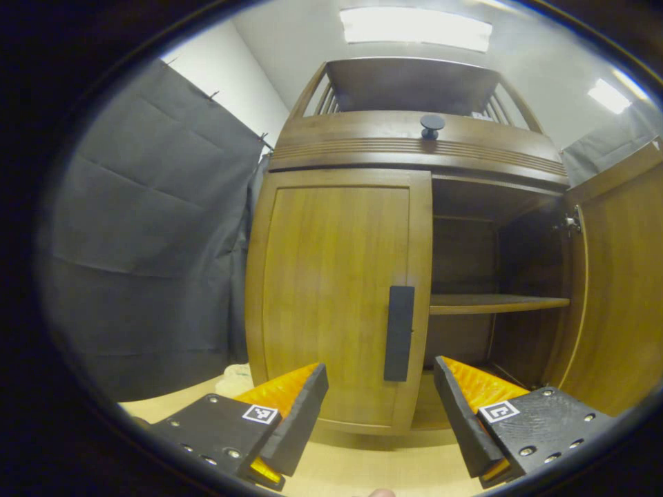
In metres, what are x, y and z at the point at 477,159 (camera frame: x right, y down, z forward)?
(0.061, -0.045, 0.074)

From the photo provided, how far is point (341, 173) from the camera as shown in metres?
0.089

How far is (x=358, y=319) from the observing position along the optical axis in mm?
76

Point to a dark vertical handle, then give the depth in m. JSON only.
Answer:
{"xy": [399, 333], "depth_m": 0.063}

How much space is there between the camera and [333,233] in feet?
0.274

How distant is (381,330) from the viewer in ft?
0.239

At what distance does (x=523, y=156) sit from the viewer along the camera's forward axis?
6.7 centimetres

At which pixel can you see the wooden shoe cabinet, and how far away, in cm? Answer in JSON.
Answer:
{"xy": [415, 137], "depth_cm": 8.4}

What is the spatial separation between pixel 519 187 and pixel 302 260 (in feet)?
0.340

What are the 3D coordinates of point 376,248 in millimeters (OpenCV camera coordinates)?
(16, 0, 78)

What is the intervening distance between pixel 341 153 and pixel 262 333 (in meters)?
0.096

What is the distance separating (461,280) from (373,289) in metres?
0.115

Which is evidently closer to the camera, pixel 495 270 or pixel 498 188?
pixel 498 188

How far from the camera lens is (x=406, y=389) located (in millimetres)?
66

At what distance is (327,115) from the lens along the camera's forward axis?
104mm

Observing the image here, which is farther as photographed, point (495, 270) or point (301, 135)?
point (495, 270)

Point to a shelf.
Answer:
(498, 301)

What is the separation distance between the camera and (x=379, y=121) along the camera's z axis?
92 mm

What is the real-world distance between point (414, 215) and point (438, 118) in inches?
2.09

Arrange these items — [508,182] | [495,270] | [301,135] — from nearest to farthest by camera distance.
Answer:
[508,182] < [301,135] < [495,270]
